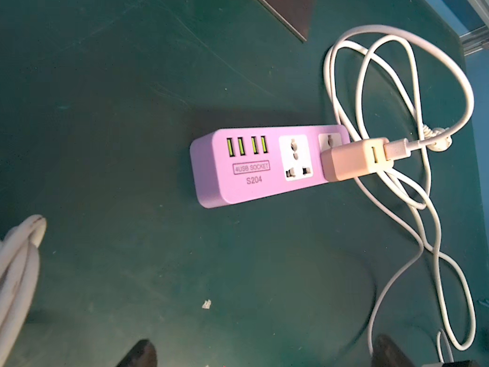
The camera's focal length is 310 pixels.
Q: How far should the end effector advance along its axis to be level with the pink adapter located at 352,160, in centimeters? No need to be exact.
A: The along-axis distance from the fingertips to the pink adapter located at 352,160 works out to 16 cm.
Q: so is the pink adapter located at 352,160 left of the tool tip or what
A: No
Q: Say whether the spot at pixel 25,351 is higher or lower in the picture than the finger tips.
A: In the picture, the spot at pixel 25,351 appears lower than the finger tips.
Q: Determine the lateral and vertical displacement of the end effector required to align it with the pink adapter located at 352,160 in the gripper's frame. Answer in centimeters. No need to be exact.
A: The sideways and vertical offset from the gripper's axis to the pink adapter located at 352,160 is 7 cm to the right and 2 cm down.
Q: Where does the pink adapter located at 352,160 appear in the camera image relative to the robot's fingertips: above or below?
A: In the camera image, the pink adapter located at 352,160 is above the robot's fingertips.
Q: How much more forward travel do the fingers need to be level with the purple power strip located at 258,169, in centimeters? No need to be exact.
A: Moving straight along its axis, the tool tip reaches the level of the purple power strip located at 258,169 after 14 cm.
